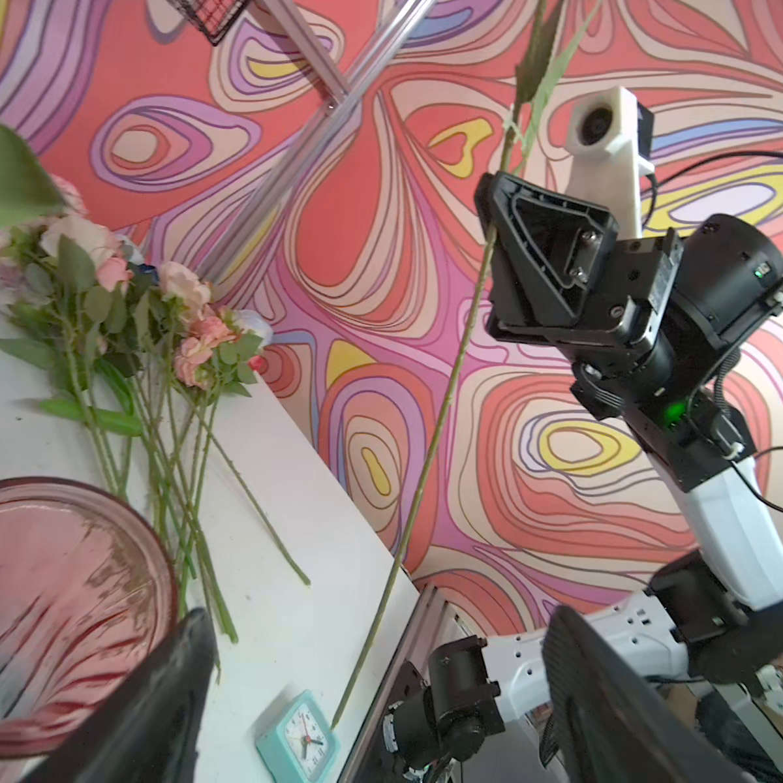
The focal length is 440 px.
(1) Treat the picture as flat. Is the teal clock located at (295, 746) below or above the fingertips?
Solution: Below
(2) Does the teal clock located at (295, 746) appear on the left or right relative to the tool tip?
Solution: left
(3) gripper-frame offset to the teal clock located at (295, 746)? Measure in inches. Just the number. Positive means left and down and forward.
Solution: 2.9, 14.4, 6.2
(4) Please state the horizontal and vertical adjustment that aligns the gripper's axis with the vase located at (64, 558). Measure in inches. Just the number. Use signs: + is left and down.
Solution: 5.4, 2.5
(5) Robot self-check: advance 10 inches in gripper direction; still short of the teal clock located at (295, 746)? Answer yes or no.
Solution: No
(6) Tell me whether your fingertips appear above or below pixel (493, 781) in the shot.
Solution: Above
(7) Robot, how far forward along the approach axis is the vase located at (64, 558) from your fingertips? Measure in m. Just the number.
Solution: 0.082
